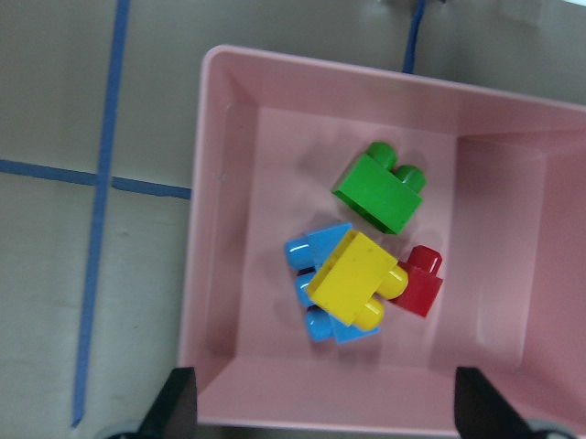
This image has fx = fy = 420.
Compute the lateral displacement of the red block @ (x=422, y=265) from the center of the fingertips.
Right: 9.4cm.
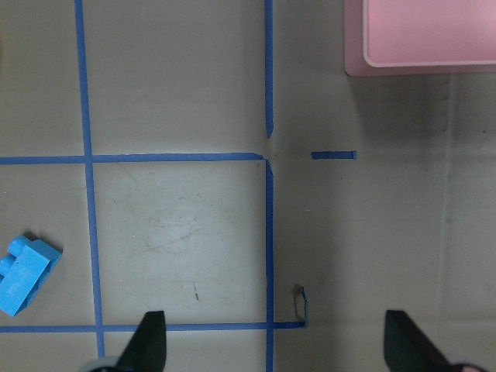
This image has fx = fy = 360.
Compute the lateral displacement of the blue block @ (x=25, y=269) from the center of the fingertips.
Left: 30.3cm.
